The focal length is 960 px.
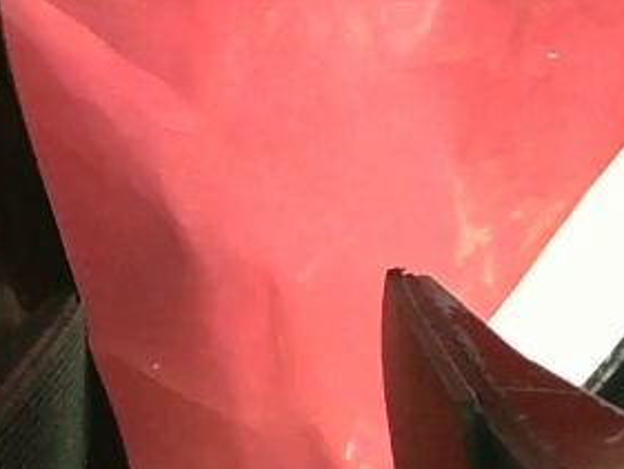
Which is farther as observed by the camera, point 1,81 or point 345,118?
point 345,118

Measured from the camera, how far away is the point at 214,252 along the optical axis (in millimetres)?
163

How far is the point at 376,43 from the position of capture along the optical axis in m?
0.173

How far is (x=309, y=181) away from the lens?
0.173m

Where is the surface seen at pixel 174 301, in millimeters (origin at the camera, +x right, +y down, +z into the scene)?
(-23, 11, 161)

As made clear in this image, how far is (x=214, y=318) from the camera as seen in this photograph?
16.8cm

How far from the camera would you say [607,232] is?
12.09 inches

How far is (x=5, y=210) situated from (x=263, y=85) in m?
0.047

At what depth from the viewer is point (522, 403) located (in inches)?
3.85

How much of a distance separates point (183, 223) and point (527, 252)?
0.334 feet

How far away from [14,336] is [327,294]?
0.080 m

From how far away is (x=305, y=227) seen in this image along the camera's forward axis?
0.176m

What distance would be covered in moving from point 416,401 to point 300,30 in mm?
69

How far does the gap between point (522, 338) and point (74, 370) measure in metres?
0.186

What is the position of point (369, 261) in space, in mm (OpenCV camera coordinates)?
(11, 5, 191)

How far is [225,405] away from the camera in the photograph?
0.177 meters

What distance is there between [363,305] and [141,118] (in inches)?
2.66

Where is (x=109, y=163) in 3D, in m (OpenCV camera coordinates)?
(-0.031, -0.011, 0.146)

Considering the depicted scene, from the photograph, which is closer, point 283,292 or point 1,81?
point 1,81

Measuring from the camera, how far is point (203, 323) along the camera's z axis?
0.166m
